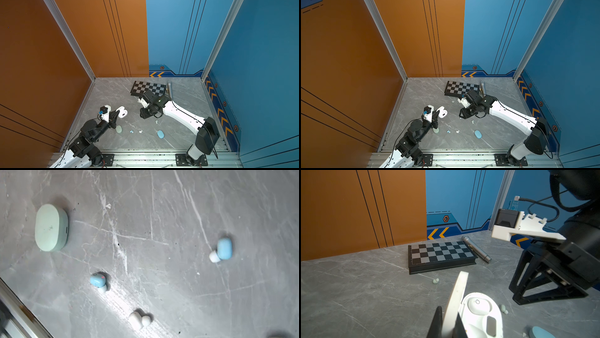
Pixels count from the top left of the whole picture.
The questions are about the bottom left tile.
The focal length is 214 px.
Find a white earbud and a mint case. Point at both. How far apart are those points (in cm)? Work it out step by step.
White earbud: at (139, 319), depth ≈ 25.8 cm
Mint case: at (51, 227), depth ≈ 28.1 cm
Offset across the image ≈ 15.6 cm
Depth offset = 28.1 − 25.8 = 2.3 cm
Distance = √(offset across the image² + depth offset²) = √(15.6² + 2.3²) = 15.8 cm
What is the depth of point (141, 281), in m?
0.266
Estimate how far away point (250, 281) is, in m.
0.223
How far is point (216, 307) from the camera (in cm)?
23.6
